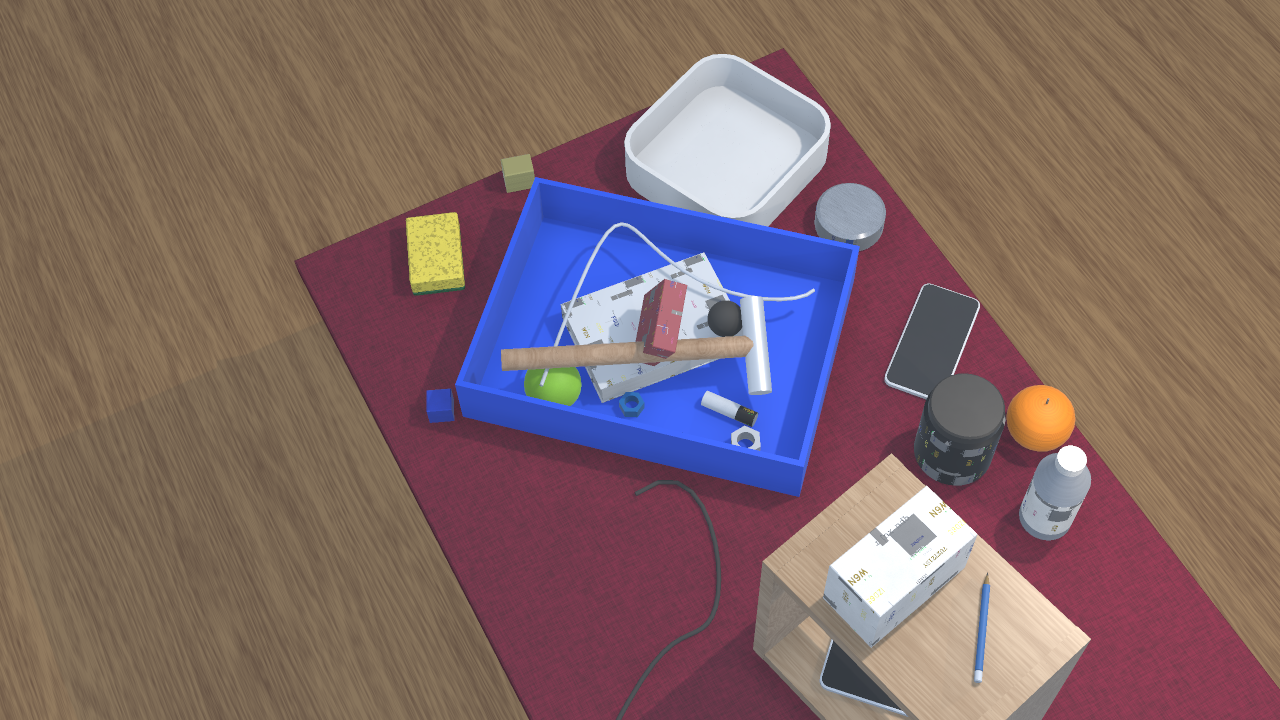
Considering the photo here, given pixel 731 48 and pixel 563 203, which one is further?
pixel 731 48

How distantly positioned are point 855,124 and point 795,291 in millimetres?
1032

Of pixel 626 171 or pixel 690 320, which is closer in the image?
pixel 690 320

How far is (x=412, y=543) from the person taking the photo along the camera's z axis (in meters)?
2.49

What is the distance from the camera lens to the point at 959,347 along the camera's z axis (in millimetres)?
1884

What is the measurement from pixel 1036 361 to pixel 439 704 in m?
1.11

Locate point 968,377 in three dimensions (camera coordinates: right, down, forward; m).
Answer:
(0.358, 0.019, 1.743)

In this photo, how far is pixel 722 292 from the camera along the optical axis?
6.228 feet

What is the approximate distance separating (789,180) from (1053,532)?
532 mm

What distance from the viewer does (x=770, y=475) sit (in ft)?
5.82

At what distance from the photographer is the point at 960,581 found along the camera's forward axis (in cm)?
149.2

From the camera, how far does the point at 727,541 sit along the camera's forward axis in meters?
1.77

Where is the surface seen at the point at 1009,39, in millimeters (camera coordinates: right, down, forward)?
(688, -597, 2981)

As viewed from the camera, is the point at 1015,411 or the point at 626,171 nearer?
the point at 1015,411

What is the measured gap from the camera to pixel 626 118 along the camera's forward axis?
81.90 inches

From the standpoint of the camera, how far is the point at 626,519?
1790 mm

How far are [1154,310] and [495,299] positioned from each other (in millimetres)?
1311
